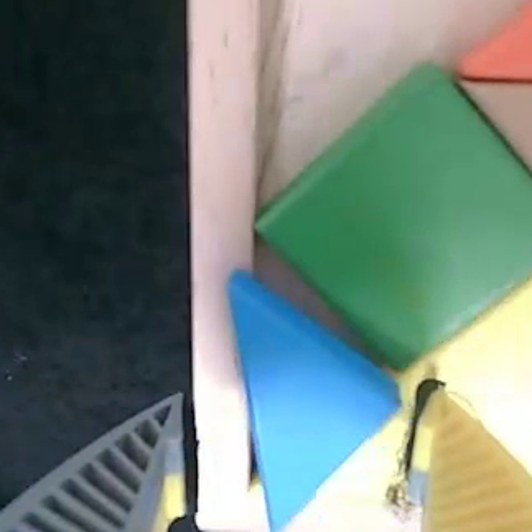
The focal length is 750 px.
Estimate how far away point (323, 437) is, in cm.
12.4
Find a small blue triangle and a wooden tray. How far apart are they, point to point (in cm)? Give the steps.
Small blue triangle: pixel (292, 374), depth ≈ 12.0 cm
Wooden tray: pixel (218, 168), depth ≈ 11.7 cm
Gap across the image ≈ 3.5 cm
Depth gap = 12.0 − 11.7 = 0.3 cm
Straight-line distance = √(gap across the image² + depth gap²) = √(3.5² + 0.3²) = 3.5 cm
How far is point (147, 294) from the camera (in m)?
0.132
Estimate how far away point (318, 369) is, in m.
0.120
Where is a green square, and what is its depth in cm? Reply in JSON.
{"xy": [414, 233], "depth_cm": 11.6}
